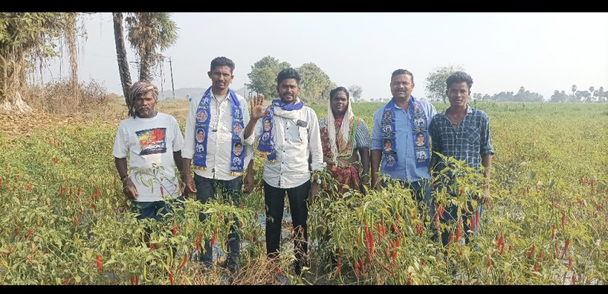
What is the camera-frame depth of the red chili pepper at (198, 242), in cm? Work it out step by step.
Edges: (200, 231), (197, 250)
Actual span across the line of sight ~ 10.3 cm
Span in pixels = sqrt((200 - 197)**2 + (250 - 231)**2) = 19 px
Focal length ~ 400 px
Depth = focal length * actual span / span in pixels = 400 * 10.3 / 19 = 216.8 cm
